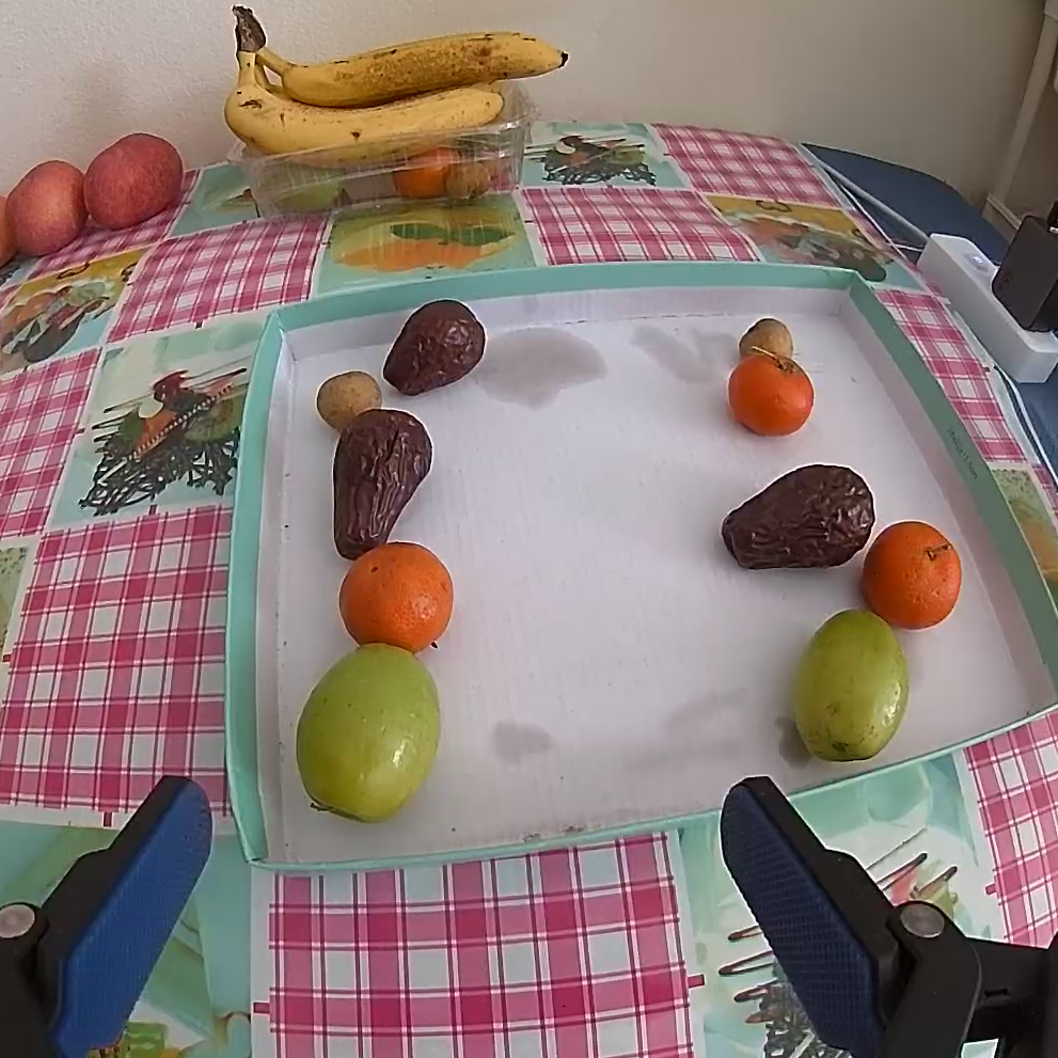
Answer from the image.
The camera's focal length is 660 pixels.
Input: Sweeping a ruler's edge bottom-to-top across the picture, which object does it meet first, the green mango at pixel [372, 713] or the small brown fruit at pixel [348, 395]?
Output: the green mango
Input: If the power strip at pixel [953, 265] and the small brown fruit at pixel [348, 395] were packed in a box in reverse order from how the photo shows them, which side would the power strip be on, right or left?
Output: left
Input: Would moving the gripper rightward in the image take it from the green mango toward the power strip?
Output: yes
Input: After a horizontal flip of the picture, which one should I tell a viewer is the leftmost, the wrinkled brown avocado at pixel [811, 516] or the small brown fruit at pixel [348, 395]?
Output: the wrinkled brown avocado
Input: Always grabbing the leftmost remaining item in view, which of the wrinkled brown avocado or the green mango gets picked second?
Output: the wrinkled brown avocado
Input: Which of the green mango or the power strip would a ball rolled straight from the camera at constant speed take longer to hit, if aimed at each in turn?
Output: the power strip
